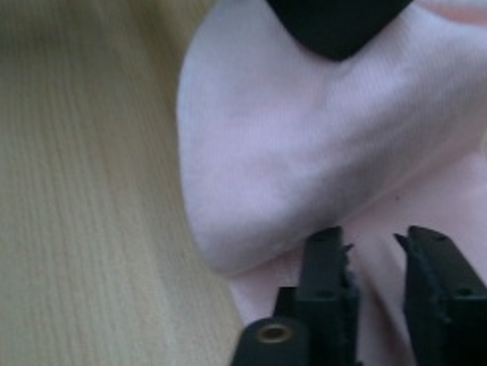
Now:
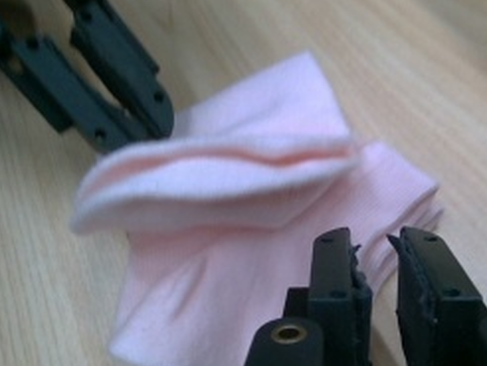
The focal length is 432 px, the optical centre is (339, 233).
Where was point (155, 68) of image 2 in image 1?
moved
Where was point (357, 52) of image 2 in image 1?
out of view
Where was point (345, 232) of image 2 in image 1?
on the gripper
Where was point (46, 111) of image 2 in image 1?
moved
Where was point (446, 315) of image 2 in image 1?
on the gripper
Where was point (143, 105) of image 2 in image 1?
moved
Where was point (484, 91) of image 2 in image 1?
out of view
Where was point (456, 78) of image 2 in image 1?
out of view
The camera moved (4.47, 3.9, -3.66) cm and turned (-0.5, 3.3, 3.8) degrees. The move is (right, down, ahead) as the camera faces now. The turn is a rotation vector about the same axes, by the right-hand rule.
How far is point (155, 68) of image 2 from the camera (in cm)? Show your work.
Match in image 1: it moved, so can't triangulate
Estimated depth ~ 13.4 cm
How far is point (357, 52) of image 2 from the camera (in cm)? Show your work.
Match in image 1: out of view, so can't triangulate
Estimated depth ~ 18.0 cm
